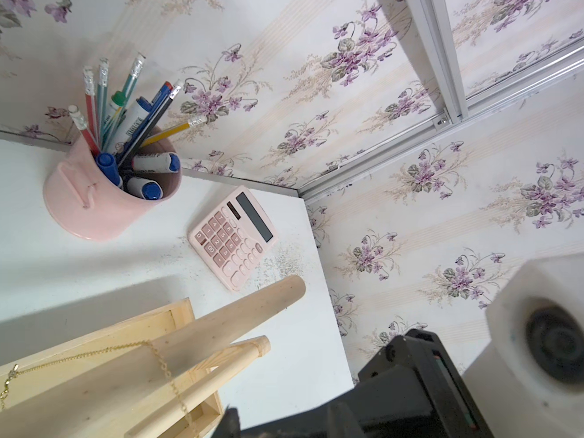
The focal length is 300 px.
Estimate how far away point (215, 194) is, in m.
0.528
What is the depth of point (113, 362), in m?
0.109
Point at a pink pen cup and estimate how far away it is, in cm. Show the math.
Location: (95, 211)
Edge pixels: (48, 178), (149, 209)
Span in pixels = √((149 − 48)² + (209 − 178)²) = 106 px
Actual span ≈ 10.4 cm
Depth = focal length × actual span / span in pixels = 300 × 10.4 / 106 = 29.4 cm
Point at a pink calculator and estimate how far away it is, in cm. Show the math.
Location: (233, 236)
Edge pixels: (212, 210), (259, 262)
Span in pixels = √((259 − 212)² + (262 − 210)²) = 70 px
Actual span ≈ 11.7 cm
Depth = focal length × actual span / span in pixels = 300 × 11.7 / 70 = 50.1 cm
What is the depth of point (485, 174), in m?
0.616
